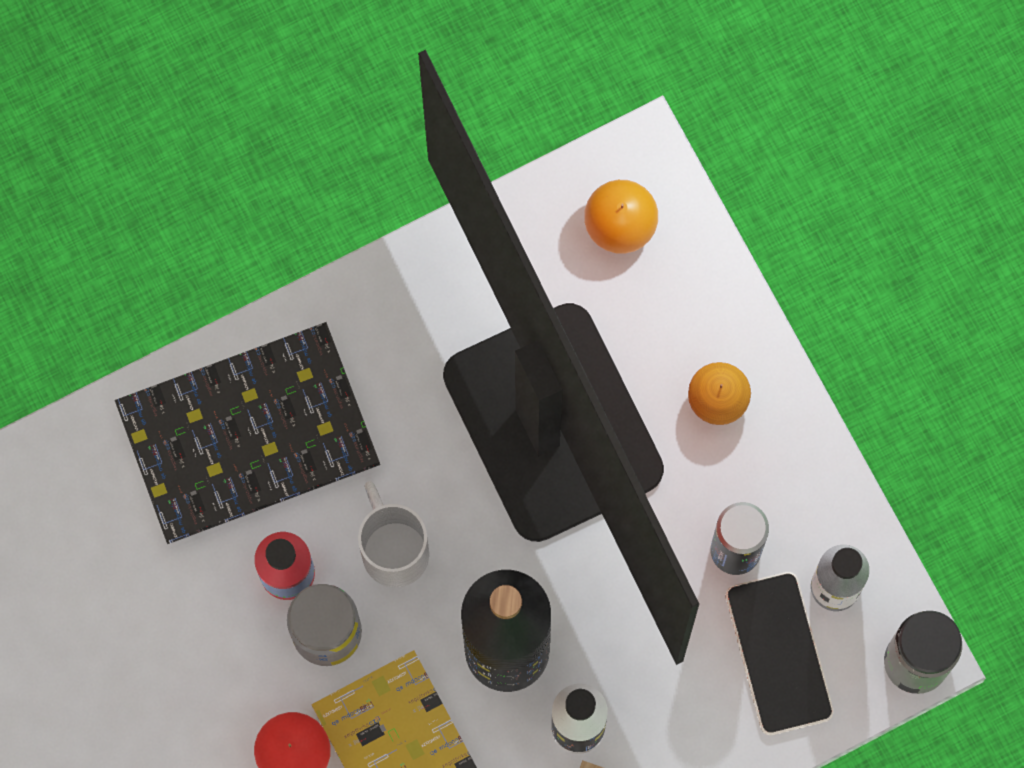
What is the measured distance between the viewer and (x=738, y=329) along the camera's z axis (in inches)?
153.94

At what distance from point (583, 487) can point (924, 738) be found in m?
0.79

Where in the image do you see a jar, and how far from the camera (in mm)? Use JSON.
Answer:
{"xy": [923, 652], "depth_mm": 3691}

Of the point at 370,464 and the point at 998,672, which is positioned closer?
the point at 370,464

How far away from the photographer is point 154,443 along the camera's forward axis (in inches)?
152.45

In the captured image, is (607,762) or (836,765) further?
(836,765)

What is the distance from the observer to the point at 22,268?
4.58 meters

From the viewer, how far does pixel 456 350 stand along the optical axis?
153.79 inches

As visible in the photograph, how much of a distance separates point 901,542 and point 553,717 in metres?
0.43

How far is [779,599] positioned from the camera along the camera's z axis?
3.84m

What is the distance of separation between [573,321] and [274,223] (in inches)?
30.94

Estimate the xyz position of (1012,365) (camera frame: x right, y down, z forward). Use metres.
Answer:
(0.613, -0.023, 4.546)

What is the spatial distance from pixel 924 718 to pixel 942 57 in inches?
32.69

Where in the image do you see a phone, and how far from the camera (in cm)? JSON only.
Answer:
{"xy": [779, 653], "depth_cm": 382.6}

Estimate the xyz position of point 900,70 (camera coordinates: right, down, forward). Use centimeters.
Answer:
(48.5, -39.1, 462.9)

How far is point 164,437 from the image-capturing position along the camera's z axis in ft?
12.71

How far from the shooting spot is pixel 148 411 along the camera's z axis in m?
3.88

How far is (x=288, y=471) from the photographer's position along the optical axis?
3.87m
